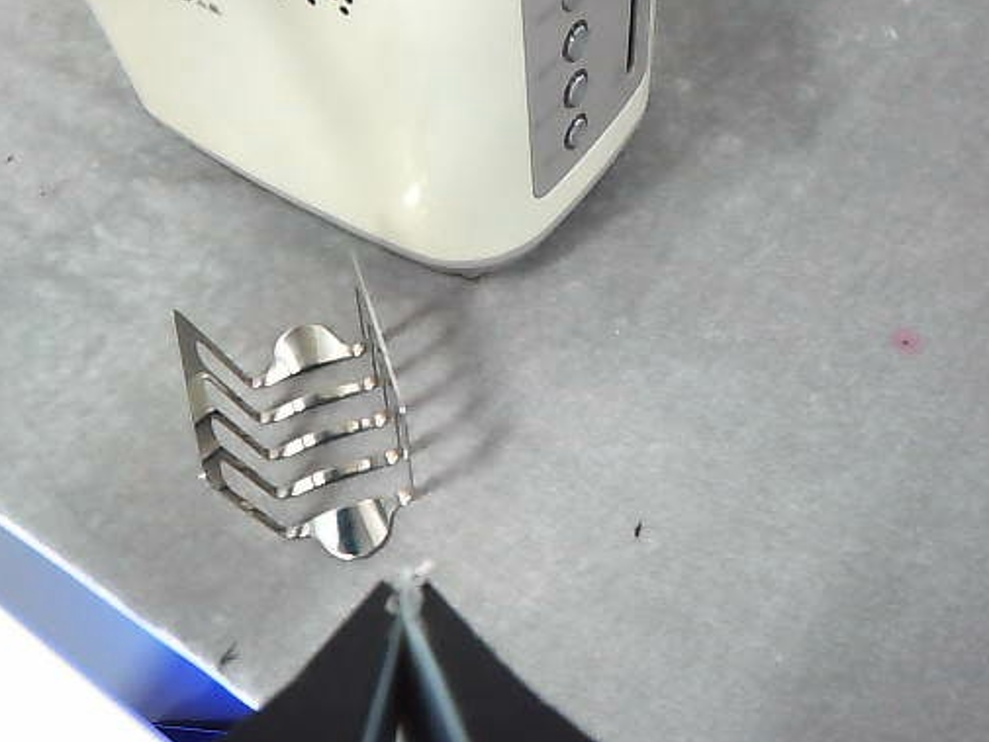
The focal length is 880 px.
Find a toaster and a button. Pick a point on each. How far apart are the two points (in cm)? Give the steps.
Toaster: at (435, 108), depth: about 30.3 cm
Button: at (576, 42), depth: about 31.0 cm
Offset across the image: about 5.6 cm
Depth offset = 31.0 - 30.3 = 0.7 cm
Straight-line distance = sqrt(offset across the image^2 + depth offset^2) = sqrt(5.6^2 + 0.7^2) = 5.6 cm
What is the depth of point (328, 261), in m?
0.42
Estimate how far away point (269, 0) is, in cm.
30.0
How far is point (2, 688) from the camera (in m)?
0.34
